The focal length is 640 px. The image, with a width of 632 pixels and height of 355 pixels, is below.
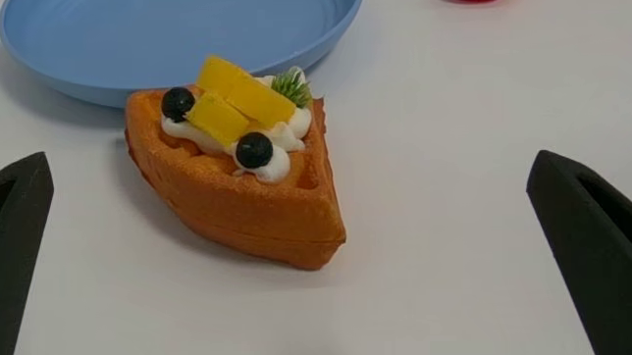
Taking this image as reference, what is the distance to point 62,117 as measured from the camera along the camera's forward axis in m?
0.31

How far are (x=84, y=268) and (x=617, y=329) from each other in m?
0.19

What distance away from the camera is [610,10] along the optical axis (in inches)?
14.59

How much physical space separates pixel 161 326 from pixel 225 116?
3.02 inches

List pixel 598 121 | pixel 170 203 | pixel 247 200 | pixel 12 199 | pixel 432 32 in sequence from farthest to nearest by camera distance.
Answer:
pixel 432 32
pixel 598 121
pixel 170 203
pixel 247 200
pixel 12 199

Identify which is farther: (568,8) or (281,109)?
(568,8)

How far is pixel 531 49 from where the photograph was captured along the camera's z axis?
34.3cm

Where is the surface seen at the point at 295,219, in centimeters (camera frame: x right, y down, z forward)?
(-0.8, 1.4, 21.6)

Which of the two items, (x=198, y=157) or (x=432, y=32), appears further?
(x=432, y=32)

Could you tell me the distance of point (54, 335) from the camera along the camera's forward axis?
0.686 feet

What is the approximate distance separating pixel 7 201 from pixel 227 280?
0.14 meters

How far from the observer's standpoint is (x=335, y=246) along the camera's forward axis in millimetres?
221

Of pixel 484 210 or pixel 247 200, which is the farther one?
pixel 484 210

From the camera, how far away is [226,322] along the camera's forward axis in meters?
0.21

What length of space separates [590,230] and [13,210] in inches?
3.51

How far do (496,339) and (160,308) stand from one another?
11.3 centimetres

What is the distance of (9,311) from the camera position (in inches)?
3.53

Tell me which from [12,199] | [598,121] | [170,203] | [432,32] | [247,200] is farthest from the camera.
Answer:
[432,32]

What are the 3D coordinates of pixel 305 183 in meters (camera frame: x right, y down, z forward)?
(-0.004, 0.002, 0.224)

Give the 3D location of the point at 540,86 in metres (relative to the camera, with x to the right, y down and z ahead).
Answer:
(0.106, -0.043, 0.318)

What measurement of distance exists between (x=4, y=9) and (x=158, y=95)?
13.8cm

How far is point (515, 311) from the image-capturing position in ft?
0.71

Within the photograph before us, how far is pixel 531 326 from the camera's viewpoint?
0.700ft
